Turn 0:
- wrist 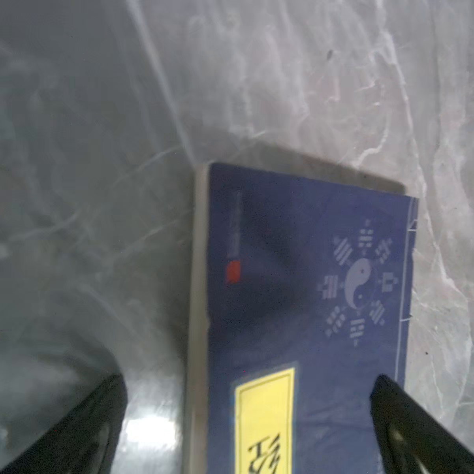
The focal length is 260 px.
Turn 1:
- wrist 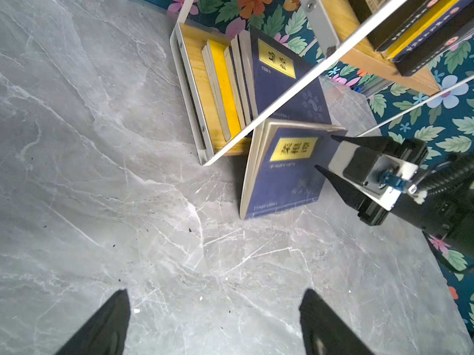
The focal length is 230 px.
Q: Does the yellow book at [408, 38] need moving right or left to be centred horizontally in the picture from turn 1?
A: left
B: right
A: A
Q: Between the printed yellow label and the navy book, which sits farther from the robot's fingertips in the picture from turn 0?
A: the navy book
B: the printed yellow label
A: A
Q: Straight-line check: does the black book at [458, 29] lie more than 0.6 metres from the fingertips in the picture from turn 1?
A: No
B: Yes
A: A
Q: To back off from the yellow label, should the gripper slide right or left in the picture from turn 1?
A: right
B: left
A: B
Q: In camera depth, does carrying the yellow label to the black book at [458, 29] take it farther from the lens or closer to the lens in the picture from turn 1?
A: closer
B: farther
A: A
